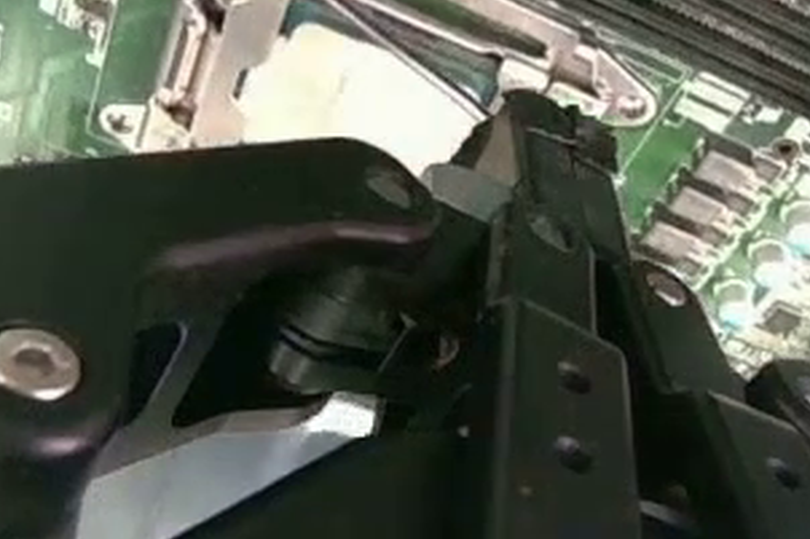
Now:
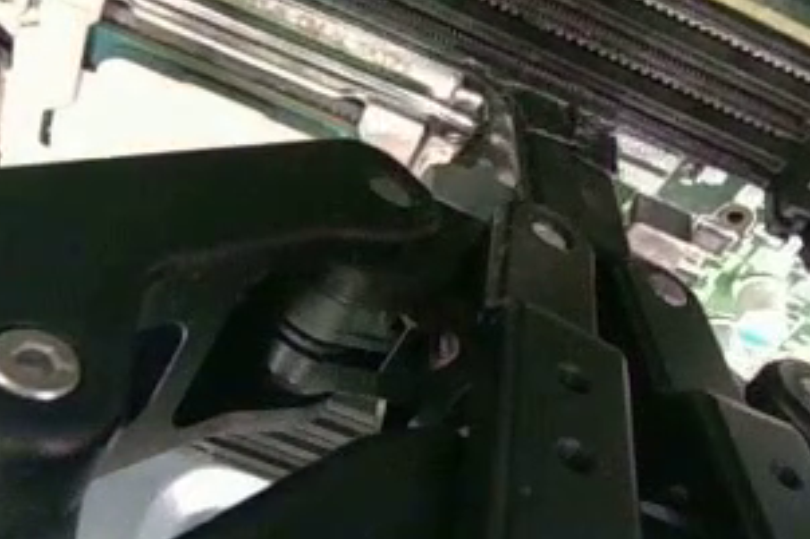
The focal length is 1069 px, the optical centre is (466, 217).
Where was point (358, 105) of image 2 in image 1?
[496, 60]
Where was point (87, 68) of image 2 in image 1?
[282, 33]
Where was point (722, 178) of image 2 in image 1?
[777, 116]
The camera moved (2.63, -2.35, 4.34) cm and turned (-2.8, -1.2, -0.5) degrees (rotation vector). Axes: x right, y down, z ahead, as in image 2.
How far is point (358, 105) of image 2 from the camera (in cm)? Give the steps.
Match in image 1: (496, 60)
Lens distortion: small
Corrected for the turn = (496, 60) rotated by (2.8, 1.2, 0.5) degrees = (520, 6)
Shift in x = 520 - 358 = 162 px
Pixels from centre = 520 - 466 = 54 px
Depth = (focal length * move right - pixels from centre * move ahead) / shift = (1069 * 2.63 - 54 * 4.34) / 162 = (2811.47 - 234.36) / 162 = 2577.11 / 162 = 15.9 cm
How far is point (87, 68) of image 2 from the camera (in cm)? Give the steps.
Match in image 1: (282, 33)
Lens distortion: small
Corrected for the turn = (282, 33) rotated by (2.8, 1.2, 0.5) degrees = (305, -22)
Shift in x = 305 - 87 = 218 px
Pixels from centre = 305 - 466 = -161 px
Depth = (focal length * move right - pixels from centre * move ahead) / shift = (1069 * 2.63 - (-161) * 4.34) / 218 = (2811.47 - (-698.74)) / 218 = 3510.21 / 218 = 16.1 cm
